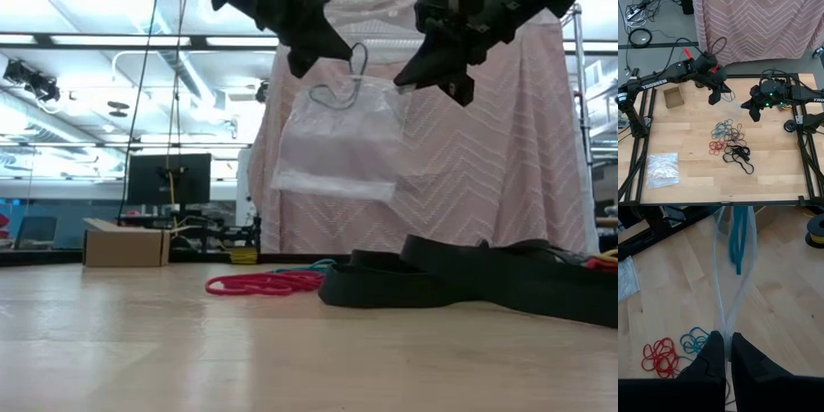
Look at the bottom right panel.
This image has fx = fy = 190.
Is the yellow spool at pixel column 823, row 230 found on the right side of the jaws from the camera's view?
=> Yes.
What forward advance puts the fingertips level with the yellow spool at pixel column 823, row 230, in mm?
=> 301mm.
